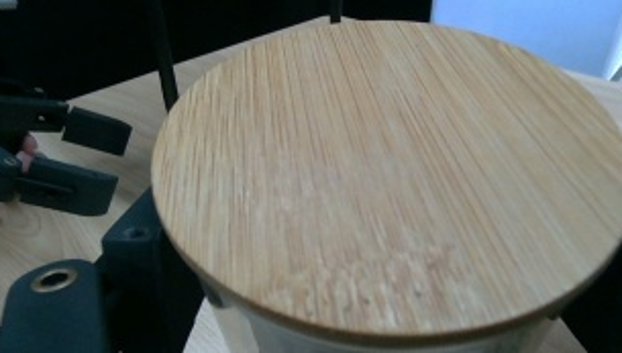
Input: Please report the distance between the lens and point (x=25, y=68). Answer in mm.
Output: 1063
Input: I want to know how far point (x=382, y=125) is from the camera. Answer in mm.
Output: 64
Input: What's the distance between point (x=339, y=7) and point (x=90, y=13)? Answer in mm.
Output: 923
Input: depth of point (x=90, y=13)
Answer in mm.
Output: 1116
Input: Tell me the distance between point (x=25, y=68) and point (x=21, y=264). Answer in mm.
Output: 994
Input: what is the distance from camera to point (x=21, y=264) minus the distance to point (x=74, y=198)
Answer in mm.
Output: 43
Input: More than 600 mm between the camera and point (x=17, y=35)? Write 1 for yes and 0 for no.
Output: 1
Input: From where this photo was taken, how far away is point (x=339, y=7)? Answer in mm.
Output: 441
